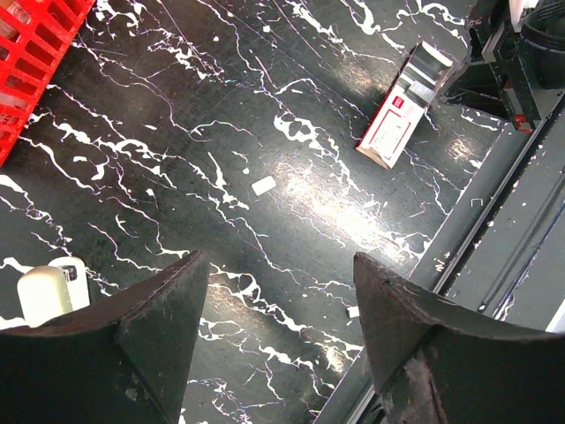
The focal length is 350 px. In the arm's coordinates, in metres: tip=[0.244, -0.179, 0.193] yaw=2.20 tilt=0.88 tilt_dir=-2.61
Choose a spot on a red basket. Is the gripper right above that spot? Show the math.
Red basket: at (32, 55)
Where the gripper would land: (258, 237)
Offset right in the image ~ -0.174 m
Offset up in the image ~ 0.139 m
Image right, in the arm's axes = (cos(yaw), sin(yaw)) = (cos(2.20), sin(2.20)) = (-0.589, 0.808)
Image up, in the arm's axes = (-sin(yaw), cos(yaw)) = (-0.808, -0.589)
Move = offset right * image right + offset up * image up = -0.174 * (-0.589, 0.808) + 0.139 * (-0.808, -0.589) = (-0.010, -0.222) m
New position = tip + move = (0.244, -0.179) + (-0.010, -0.222) = (0.234, -0.401) m
Distance to move = sqrt((-0.010)**2 + (-0.222)**2) = 0.222 m
Lined up (within 0.02 m)? 0.222 >= 0.02, so no
